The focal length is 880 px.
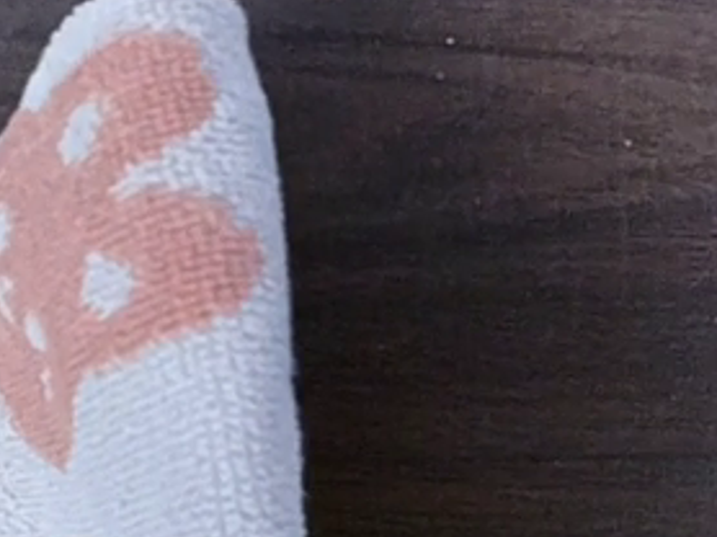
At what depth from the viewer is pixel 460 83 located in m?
0.15

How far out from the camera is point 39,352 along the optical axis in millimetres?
116

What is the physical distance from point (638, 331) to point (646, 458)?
0.071 feet

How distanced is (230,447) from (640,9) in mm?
114

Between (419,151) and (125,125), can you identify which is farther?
(419,151)

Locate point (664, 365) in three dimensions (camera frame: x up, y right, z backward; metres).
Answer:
(-0.016, 0.053, -0.146)

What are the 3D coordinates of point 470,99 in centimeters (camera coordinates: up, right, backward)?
(3.0, 2.0, -15.4)

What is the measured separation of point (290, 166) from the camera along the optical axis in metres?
0.15

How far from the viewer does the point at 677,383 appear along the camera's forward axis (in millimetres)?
145

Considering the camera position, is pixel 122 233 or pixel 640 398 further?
pixel 640 398

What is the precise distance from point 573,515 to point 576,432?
1.4cm

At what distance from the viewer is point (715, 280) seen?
14.7cm

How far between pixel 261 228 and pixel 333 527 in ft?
0.22

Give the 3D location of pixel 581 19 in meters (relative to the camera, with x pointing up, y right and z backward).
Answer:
(0.046, 0.042, -0.155)

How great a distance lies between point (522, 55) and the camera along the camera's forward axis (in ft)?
0.51

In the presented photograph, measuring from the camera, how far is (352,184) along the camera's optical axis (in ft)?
0.50

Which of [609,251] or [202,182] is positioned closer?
[202,182]

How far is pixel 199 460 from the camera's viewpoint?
9.2 centimetres

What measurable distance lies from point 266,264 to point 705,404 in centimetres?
8.8

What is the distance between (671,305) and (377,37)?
0.231ft

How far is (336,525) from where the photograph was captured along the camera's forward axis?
5.72 inches
